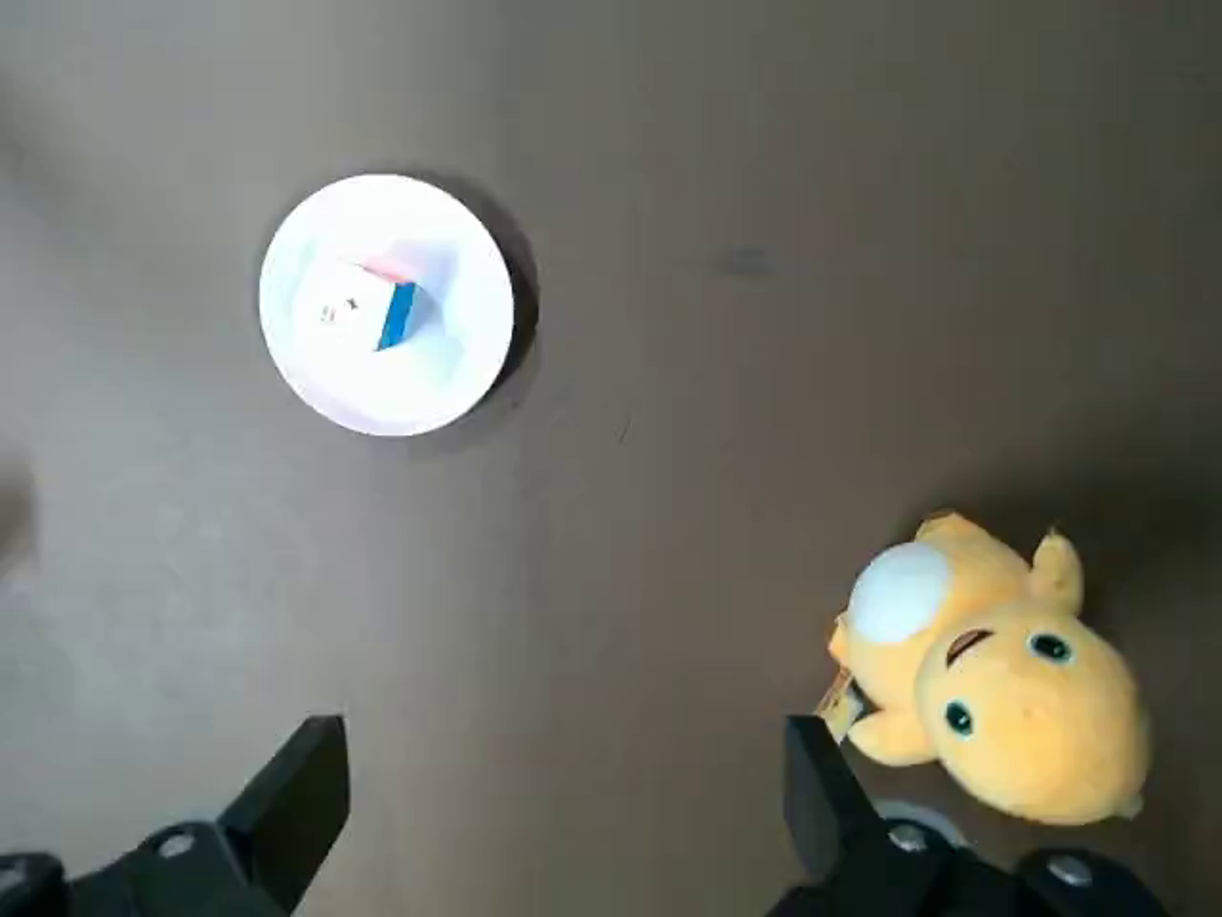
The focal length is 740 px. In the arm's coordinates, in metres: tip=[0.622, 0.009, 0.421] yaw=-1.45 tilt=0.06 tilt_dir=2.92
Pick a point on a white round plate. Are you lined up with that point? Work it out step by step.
White round plate: at (384, 371)
Where the gripper would land: (615, 439)
Gap right in the image ≈ -0.172 m
Gap up in the image ≈ 0.054 m
Image right, in the arm's axes = (cos(yaw), sin(yaw)) = (cos(-1.45), sin(-1.45)) = (0.121, -0.993)
Image up, in the arm's axes = (-sin(yaw), cos(yaw)) = (0.993, 0.121)
Move = gap right * image right + gap up * image up = -0.172 * (0.121, -0.993) + 0.054 * (0.993, 0.121) = (0.033, 0.177) m
Goal = tip + move = (0.622, 0.009) + (0.033, 0.177) = (0.655, 0.186) m
Distance to move = sqrt(0.033^2 + 0.177^2) = 0.180 m
Lined up (within 0.02 m)? 0.180 >= 0.02, so no
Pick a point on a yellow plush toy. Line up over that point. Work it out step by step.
Yellow plush toy: at (978, 663)
Where the gripper would land: (615, 439)
Gap right in the image ≈ 0.195 m
Gap up in the image ≈ -0.094 m
Image right, in the arm's axes = (cos(yaw), sin(yaw)) = (cos(-1.45), sin(-1.45)) = (0.121, -0.993)
Image up, in the arm's axes = (-sin(yaw), cos(yaw)) = (0.993, 0.121)
Move = gap right * image right + gap up * image up = 0.195 * (0.121, -0.993) + (-0.094) * (0.993, 0.121) = (-0.070, -0.205) m
Goal = tip + move = (0.622, 0.009) + (-0.070, -0.205) = (0.552, -0.196) m
Distance to move = sqrt((-0.070)^2 + (-0.205)^2) = 0.217 m
Lined up to begin with (within 0.02 m)? 0.217 >= 0.02, so no
